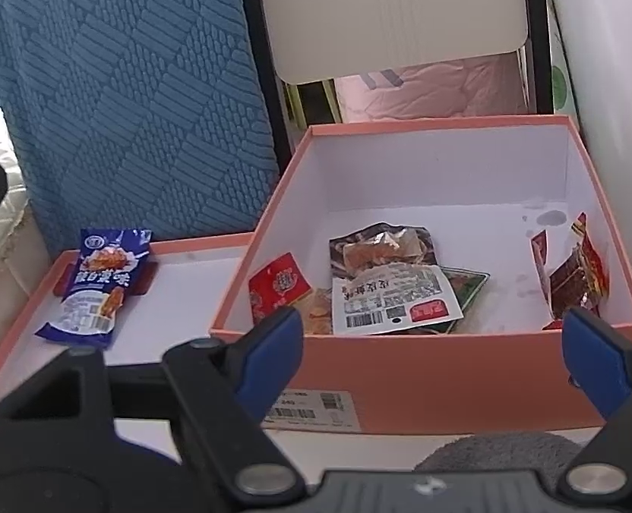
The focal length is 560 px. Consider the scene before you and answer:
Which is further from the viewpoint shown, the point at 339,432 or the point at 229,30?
the point at 229,30

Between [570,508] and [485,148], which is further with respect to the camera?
[485,148]

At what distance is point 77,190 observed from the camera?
65.9cm

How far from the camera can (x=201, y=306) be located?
1.967 feet

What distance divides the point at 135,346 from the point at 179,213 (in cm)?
17.0

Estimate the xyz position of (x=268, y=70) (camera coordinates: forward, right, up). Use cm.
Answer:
(56.2, -5.4, 19.1)

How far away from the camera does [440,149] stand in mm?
582

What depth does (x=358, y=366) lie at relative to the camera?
1.189 feet

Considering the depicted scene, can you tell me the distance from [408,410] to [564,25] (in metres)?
0.90

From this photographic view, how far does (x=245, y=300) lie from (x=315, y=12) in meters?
0.31

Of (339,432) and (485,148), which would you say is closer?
(339,432)

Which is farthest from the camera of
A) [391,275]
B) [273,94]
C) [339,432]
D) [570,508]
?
[273,94]

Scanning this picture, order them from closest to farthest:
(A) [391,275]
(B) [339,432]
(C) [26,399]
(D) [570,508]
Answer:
(D) [570,508] → (C) [26,399] → (B) [339,432] → (A) [391,275]

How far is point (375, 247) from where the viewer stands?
56.0 cm

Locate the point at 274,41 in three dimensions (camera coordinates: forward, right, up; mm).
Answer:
(563, -49, 224)

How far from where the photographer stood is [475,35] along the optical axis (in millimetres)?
540

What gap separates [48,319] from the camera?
617 millimetres

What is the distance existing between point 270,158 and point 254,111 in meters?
0.06

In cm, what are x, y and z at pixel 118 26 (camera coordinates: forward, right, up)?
(53.7, -21.9, 23.3)

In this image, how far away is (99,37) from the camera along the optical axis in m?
0.55

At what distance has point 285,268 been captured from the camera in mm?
495

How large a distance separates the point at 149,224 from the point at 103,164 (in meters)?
0.09

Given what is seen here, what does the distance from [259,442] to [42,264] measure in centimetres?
70.9
